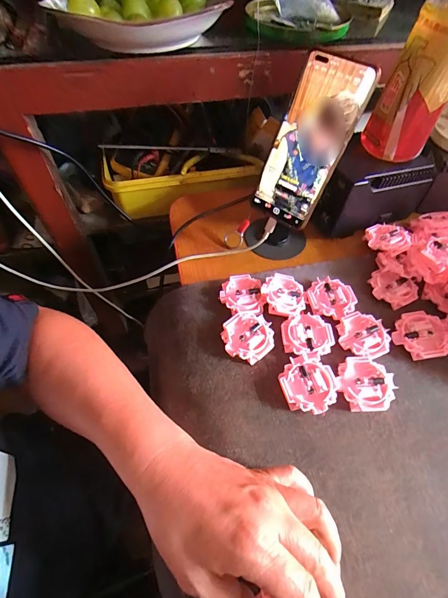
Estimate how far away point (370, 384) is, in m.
0.304
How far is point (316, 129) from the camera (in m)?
0.340
